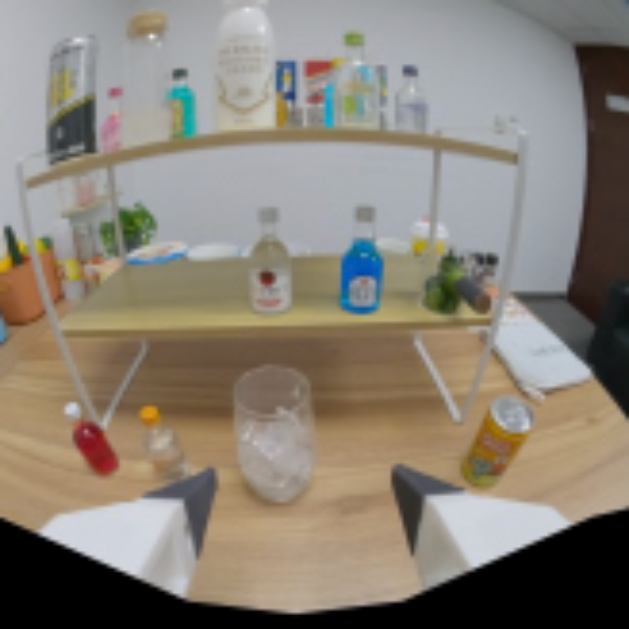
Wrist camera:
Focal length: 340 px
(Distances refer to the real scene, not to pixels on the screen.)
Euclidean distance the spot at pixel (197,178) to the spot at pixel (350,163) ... 0.95 m.
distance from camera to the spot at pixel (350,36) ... 0.21 m.
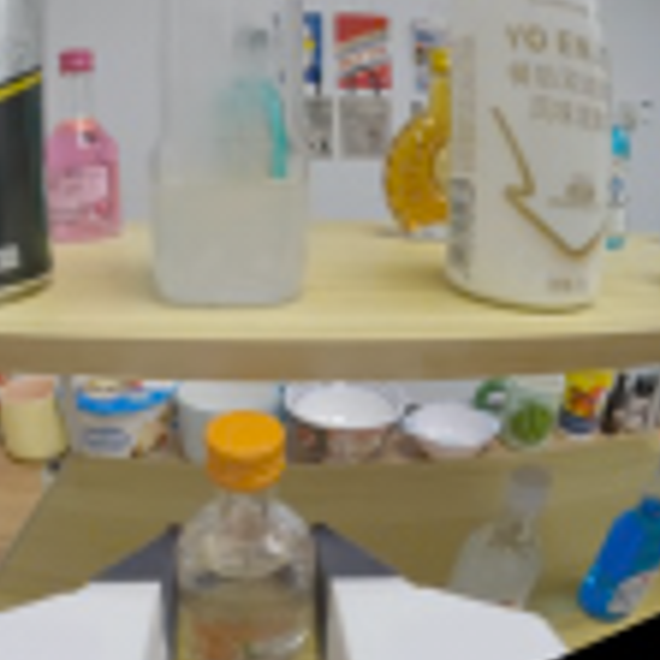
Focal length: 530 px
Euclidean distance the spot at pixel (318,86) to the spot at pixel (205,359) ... 1.87 m.
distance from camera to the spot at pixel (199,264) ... 0.13 m.
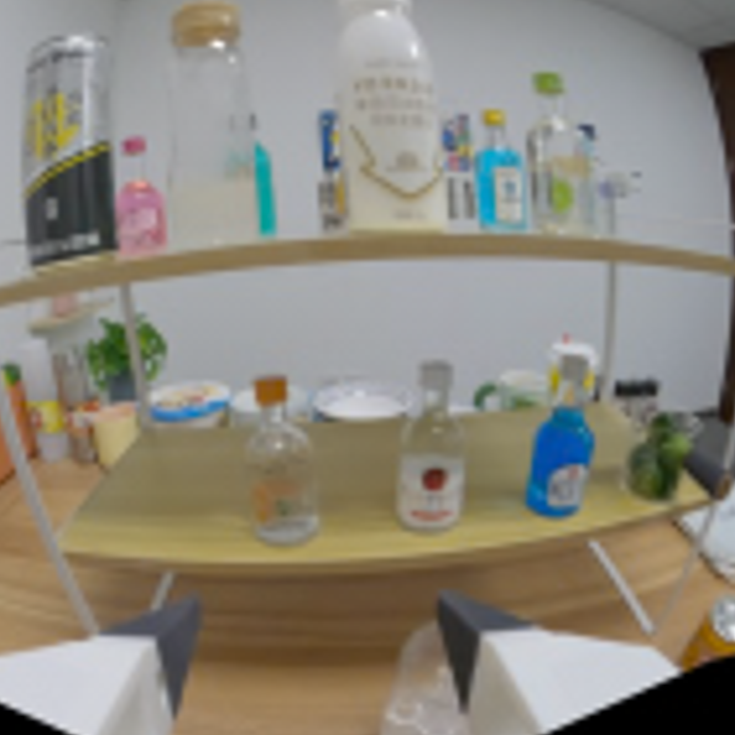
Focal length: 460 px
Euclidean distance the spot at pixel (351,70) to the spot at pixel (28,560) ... 0.60 m.
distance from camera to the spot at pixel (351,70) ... 0.19 m.
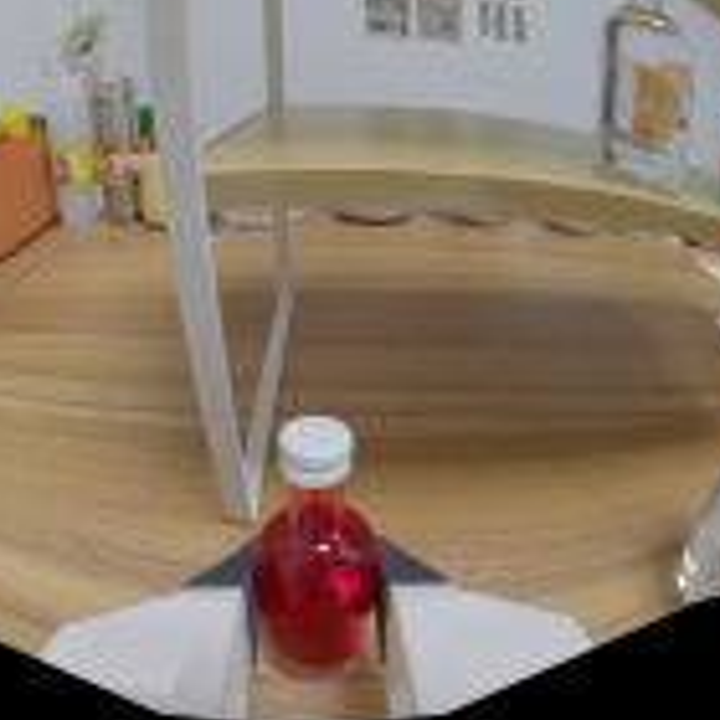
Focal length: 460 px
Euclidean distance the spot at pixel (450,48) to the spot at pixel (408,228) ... 1.52 m.
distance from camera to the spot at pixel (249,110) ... 1.62 m.
